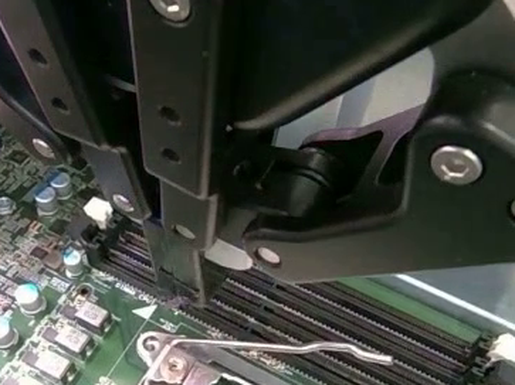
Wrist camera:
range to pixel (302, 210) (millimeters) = 107
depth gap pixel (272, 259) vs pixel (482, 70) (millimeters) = 42
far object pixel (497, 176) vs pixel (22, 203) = pixel (22, 203)
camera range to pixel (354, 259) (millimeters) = 101
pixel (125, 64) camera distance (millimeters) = 90
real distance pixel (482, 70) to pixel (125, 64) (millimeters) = 52
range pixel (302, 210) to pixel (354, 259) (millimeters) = 14
